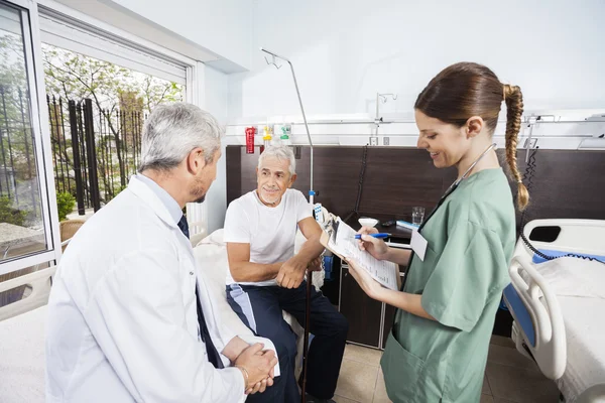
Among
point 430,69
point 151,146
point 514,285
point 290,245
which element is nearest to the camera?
point 151,146

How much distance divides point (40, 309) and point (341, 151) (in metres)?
2.13

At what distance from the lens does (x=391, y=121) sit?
231 cm

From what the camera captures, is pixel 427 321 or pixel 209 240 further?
pixel 209 240

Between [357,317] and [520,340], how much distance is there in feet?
3.04

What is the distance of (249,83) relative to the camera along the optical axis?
2820 mm

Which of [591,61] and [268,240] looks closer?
[268,240]

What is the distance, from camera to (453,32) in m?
2.21

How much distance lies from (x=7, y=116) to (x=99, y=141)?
0.75 m

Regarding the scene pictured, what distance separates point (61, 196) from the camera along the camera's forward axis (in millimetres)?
2254

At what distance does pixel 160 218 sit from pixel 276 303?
2.98ft

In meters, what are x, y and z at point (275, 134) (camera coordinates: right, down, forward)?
(-0.23, -0.59, 2.64)

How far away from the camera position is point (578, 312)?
1.29m

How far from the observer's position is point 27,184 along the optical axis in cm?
162

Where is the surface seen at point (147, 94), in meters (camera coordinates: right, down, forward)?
(-1.28, -0.89, 2.49)

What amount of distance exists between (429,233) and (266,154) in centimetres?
105

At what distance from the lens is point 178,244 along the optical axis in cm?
86

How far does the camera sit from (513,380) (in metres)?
1.85

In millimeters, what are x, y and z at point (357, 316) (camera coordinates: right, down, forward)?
(382, 803, 2096)

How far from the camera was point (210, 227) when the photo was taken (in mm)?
2900

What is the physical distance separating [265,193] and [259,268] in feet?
1.34

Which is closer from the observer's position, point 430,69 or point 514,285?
point 514,285

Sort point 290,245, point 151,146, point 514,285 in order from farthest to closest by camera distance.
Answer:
point 290,245
point 514,285
point 151,146
